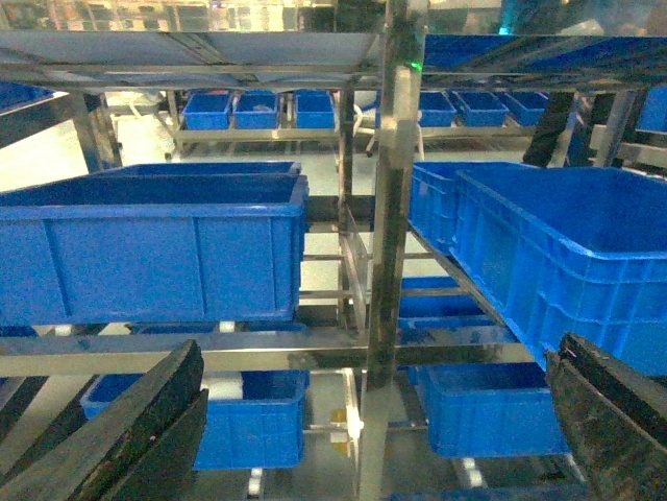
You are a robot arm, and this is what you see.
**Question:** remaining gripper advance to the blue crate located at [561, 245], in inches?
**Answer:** 12.6 inches in the pointing direction.

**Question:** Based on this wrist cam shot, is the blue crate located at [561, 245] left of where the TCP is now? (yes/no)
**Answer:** no

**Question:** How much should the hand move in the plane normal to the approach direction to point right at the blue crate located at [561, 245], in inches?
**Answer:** Move 9.0 inches right and 5.7 inches down.

